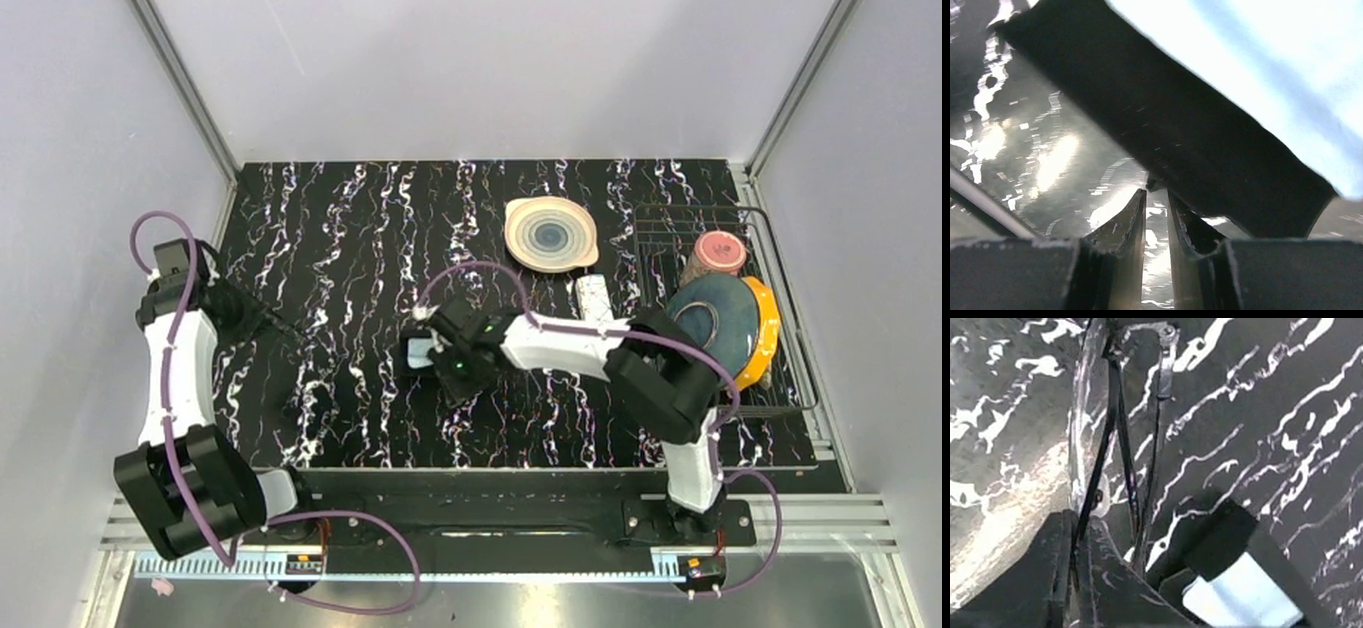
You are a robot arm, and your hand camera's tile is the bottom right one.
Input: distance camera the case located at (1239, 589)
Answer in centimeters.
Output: Approx. 38.6 cm
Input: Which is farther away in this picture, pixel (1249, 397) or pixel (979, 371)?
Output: Pixel (1249, 397)
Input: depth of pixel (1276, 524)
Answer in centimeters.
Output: Approx. 41.3 cm
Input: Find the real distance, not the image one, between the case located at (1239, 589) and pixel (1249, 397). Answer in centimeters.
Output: Approx. 13.1 cm
